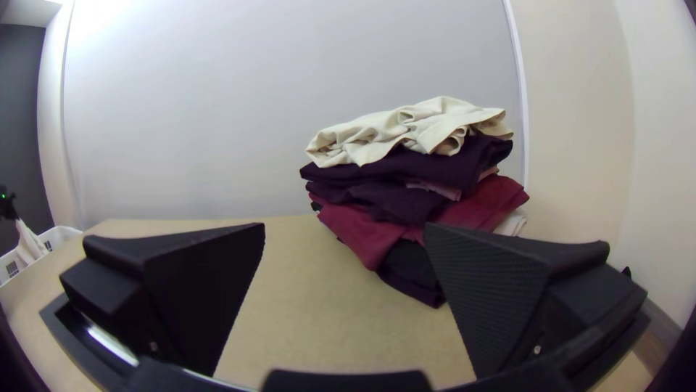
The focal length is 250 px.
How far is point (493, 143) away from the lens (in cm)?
25.2

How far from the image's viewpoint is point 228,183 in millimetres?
629

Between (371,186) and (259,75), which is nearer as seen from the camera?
(371,186)

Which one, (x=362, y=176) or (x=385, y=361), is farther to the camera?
(x=362, y=176)

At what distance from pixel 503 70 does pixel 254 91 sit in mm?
684

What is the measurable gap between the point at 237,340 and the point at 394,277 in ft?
0.661

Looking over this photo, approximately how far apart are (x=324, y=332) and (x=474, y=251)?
0.729 feet

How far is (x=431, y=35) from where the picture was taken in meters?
0.556

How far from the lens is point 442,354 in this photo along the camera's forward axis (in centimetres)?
16.8

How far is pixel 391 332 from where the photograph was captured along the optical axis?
8.28 inches

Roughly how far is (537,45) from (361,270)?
0.797 meters

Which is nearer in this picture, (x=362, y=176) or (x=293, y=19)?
(x=362, y=176)

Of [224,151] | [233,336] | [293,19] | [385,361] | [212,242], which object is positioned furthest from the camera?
[224,151]

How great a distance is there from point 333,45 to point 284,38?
0.421 ft

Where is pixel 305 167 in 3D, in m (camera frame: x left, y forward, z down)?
(0.079, 0.456, 0.001)

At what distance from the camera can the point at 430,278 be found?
0.770 ft

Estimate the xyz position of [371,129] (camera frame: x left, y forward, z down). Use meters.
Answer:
(-0.029, 0.314, -0.047)

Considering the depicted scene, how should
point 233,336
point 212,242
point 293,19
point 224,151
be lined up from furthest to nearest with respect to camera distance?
point 224,151
point 293,19
point 233,336
point 212,242

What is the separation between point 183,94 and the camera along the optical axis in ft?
1.903

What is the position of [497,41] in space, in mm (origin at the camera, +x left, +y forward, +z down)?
(-426, 554, -357)

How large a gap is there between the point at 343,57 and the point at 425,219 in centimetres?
46.2

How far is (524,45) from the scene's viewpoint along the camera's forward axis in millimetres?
539

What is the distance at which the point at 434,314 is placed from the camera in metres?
0.223
